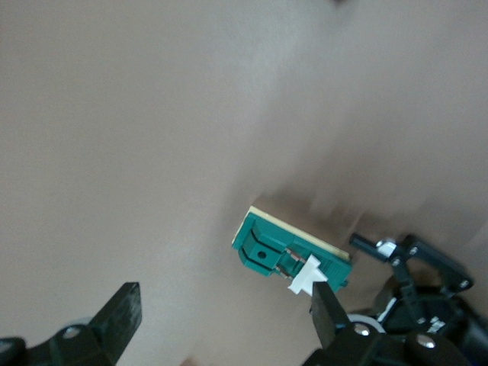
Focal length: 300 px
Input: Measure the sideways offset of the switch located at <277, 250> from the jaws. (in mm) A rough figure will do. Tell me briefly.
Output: Maybe 42 millimetres right.
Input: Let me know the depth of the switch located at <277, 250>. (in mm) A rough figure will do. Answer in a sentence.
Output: I'd say 277 millimetres.
